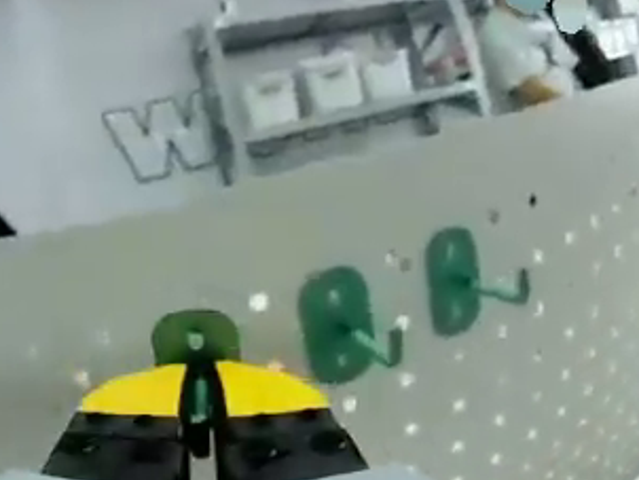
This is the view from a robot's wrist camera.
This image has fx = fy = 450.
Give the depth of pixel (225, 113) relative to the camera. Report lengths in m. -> 1.98
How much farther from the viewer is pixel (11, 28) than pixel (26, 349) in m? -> 1.78
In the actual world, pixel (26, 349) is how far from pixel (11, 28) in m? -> 2.70
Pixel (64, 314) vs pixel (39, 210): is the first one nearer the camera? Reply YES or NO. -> YES
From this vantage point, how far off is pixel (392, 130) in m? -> 2.71
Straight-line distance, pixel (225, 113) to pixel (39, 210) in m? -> 1.16
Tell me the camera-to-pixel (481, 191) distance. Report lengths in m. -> 0.18
